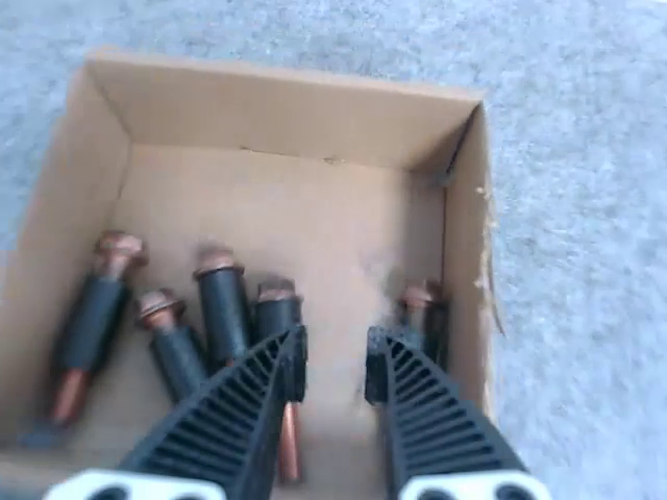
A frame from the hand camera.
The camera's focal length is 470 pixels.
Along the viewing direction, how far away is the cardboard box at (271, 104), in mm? 197
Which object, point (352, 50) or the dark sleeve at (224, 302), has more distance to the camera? point (352, 50)
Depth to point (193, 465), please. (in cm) 8.1
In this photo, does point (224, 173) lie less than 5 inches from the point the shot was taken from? no
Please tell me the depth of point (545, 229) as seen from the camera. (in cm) 22.3
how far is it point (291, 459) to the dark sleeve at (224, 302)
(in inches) 2.5
